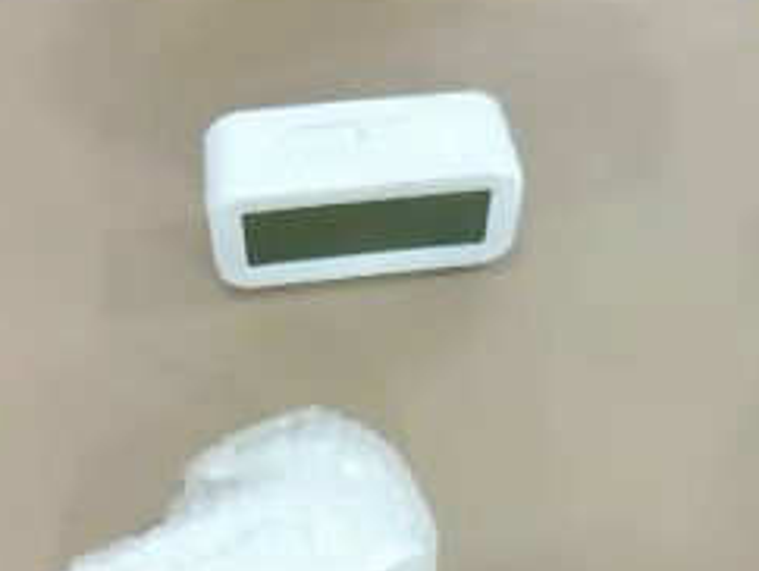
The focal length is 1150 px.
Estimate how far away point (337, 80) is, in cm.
58.6
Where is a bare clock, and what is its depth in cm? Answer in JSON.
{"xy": [365, 192], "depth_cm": 47.3}
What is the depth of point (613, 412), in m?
0.51
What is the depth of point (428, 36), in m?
0.60
